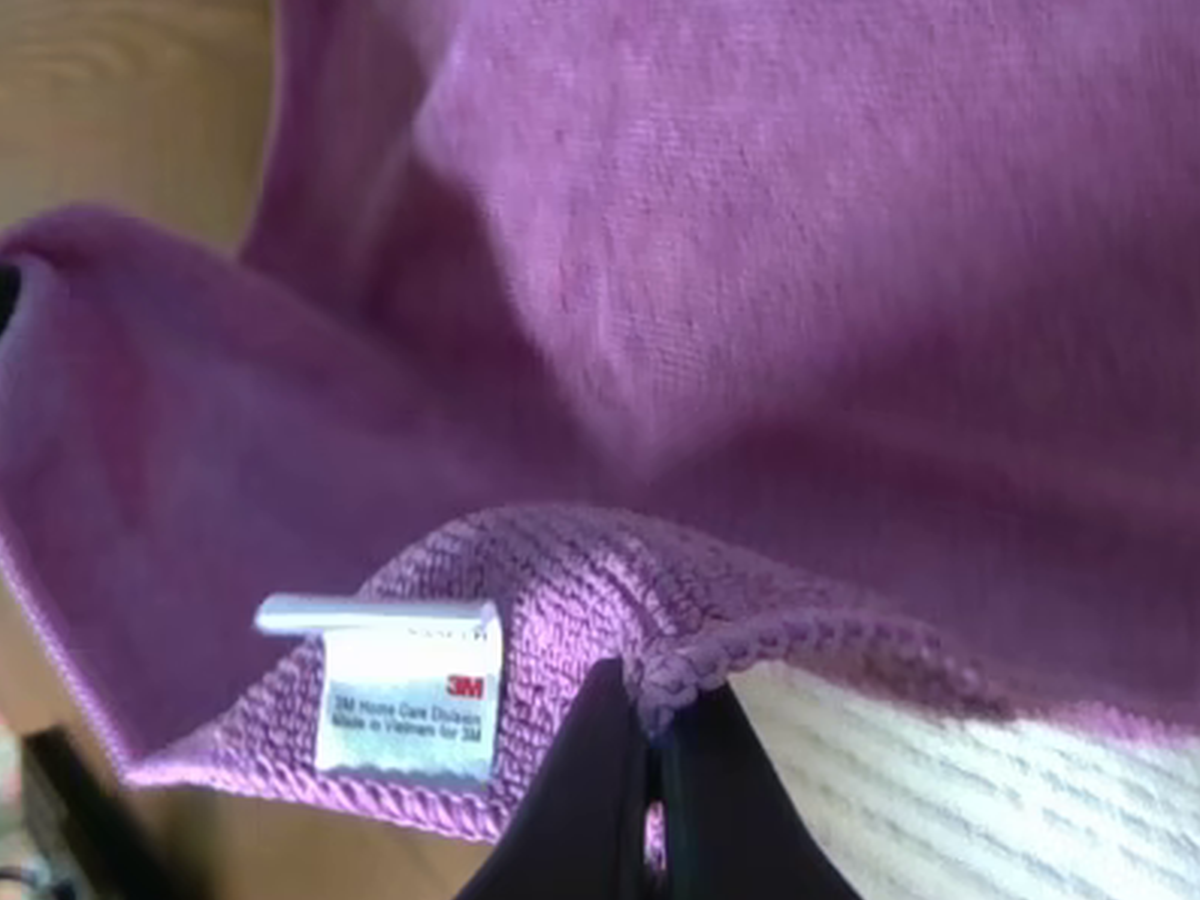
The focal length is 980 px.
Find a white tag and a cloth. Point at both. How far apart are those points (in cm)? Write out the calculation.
White tag: at (412, 650), depth ~ 12.0 cm
Cloth: at (802, 315), depth ~ 18.5 cm
Offset across the image ~ 7.3 cm
Depth offset = 18.5 - 12.0 = 6.5 cm
Straight-line distance = sqrt(offset across the image**2 + depth offset**2) = sqrt(7.3**2 + 6.5**2) = 9.8 cm
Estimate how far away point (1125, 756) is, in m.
0.148
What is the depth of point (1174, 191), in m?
0.138
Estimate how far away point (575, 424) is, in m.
0.227
